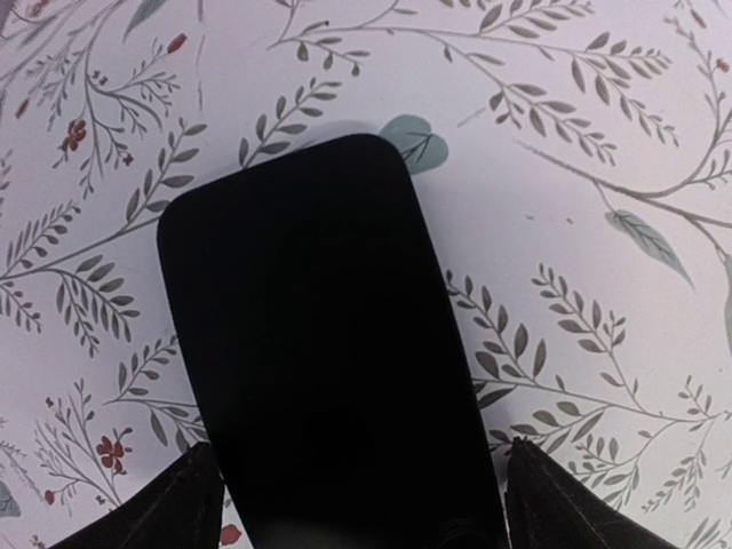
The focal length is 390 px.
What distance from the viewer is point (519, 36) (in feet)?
0.337

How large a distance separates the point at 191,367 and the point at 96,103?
0.103 metres

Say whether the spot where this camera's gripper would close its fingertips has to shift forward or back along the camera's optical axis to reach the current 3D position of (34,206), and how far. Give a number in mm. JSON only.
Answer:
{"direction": "forward", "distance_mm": 17}

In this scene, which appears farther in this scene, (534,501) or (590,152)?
(590,152)

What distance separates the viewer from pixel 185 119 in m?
0.108

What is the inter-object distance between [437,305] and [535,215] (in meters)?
0.038

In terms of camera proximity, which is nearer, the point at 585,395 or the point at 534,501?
the point at 534,501

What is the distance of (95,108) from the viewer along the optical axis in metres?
0.112

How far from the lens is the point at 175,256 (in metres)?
0.097

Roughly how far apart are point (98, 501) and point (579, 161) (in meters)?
0.196

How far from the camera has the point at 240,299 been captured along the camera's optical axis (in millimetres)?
95

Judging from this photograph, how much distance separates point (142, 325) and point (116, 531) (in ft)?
0.216

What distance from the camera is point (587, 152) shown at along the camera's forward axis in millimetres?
99

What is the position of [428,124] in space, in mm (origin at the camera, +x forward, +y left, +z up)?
(103, -18, 40)

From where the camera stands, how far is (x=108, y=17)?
11.5 cm

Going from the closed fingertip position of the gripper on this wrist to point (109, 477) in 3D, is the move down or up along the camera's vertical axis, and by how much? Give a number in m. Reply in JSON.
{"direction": "down", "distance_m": 0.020}

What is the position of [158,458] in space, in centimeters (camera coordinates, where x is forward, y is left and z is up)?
(10.1, 6.4, -5.9)

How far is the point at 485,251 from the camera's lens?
99 millimetres

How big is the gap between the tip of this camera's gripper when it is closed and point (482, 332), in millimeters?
47

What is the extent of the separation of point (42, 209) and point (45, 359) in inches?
2.17

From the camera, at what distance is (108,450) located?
0.337ft

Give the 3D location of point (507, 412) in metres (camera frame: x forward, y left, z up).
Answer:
(0.096, -0.039, -0.039)

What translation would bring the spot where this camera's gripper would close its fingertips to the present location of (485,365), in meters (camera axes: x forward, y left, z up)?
(0.004, -0.032, 0.026)
